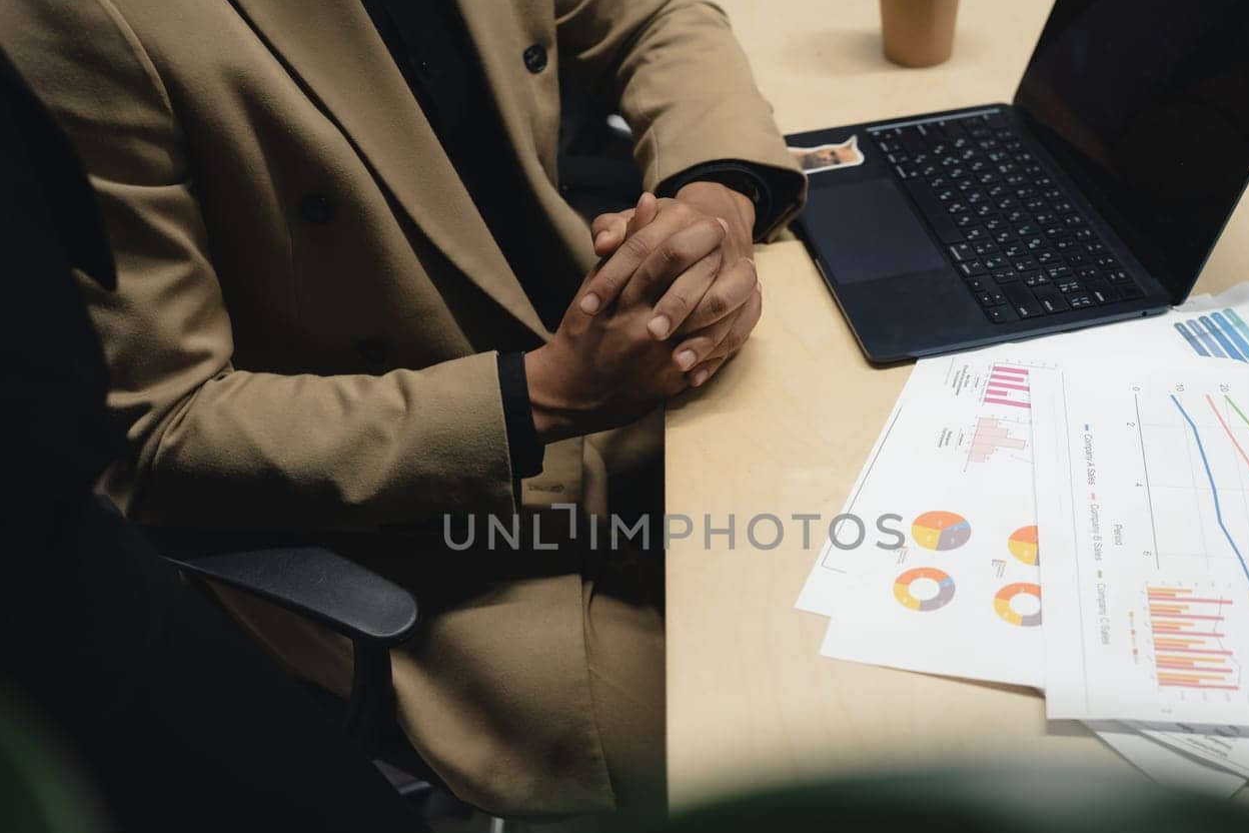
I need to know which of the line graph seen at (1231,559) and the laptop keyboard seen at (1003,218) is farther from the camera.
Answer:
The laptop keyboard
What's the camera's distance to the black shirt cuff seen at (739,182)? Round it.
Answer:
99 centimetres
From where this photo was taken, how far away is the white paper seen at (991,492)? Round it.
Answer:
81 centimetres
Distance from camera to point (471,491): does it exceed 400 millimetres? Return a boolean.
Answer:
True
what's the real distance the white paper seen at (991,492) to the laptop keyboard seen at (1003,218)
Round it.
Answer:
24 centimetres
